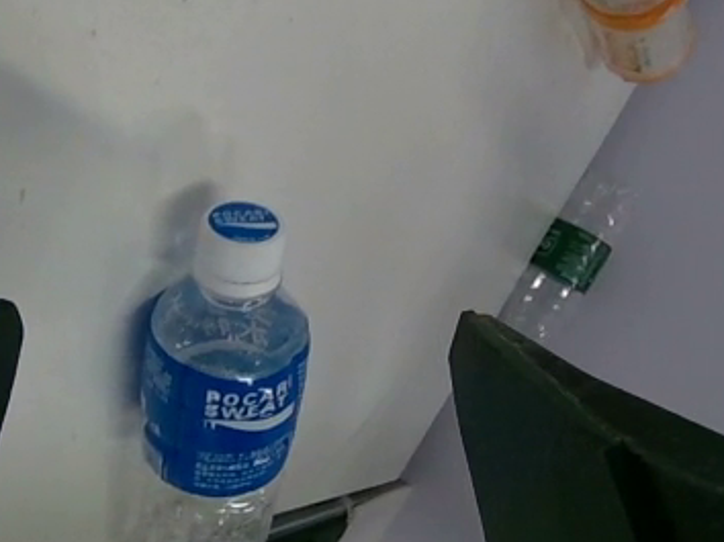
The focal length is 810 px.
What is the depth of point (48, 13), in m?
0.208
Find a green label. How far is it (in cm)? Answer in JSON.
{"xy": [571, 254], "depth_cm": 79.9}
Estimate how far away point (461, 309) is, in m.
0.697
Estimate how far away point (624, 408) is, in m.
0.095
